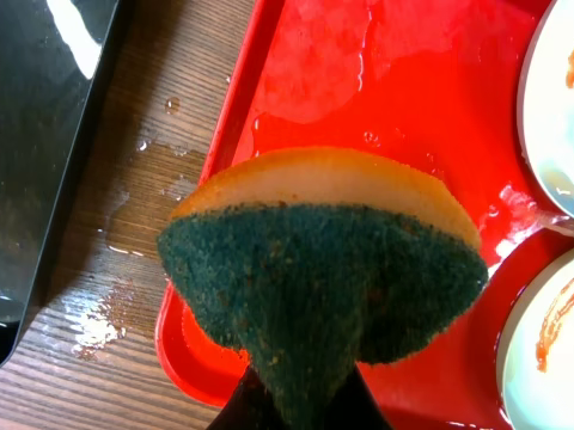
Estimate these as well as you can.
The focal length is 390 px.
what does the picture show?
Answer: A gripper is holding an orange and dark green sponge over a wet red tray, with smeared white dishes at the right edge.
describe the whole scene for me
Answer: It looks like a dishwashing setup seen from above, with a dark-jawed gripper holding a two-tone sponge. Below it is a red tray with water on it and two white dishes with orange-brown smears, partly out of frame. A black tray sits on the left, and the wood-grain surface between the trays has water splashed on it.
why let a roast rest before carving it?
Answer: Resting lets the juices settle so less runs out when you cut it.
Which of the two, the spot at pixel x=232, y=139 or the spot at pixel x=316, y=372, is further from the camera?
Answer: The spot at pixel x=232, y=139.
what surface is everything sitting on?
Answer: a wet wood-grain surface
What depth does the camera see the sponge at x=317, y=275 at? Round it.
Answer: 7 cm.
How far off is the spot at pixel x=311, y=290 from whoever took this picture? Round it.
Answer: 7 cm.
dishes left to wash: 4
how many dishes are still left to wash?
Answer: There are 4 dishes left to wash.
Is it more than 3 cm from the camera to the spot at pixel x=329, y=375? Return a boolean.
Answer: True
